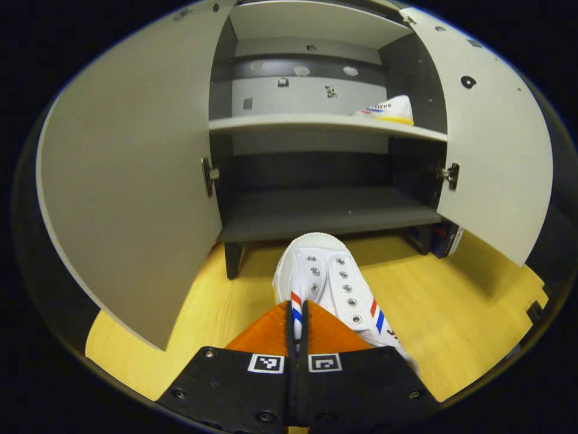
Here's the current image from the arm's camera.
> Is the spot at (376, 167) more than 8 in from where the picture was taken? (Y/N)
Y.
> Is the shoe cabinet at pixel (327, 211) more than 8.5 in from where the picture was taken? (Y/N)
Y.
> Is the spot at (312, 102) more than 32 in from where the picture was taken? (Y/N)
N.
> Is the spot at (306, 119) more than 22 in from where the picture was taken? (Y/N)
N.
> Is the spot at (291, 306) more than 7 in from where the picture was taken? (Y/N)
N.
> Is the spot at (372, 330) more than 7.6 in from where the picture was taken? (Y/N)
N.
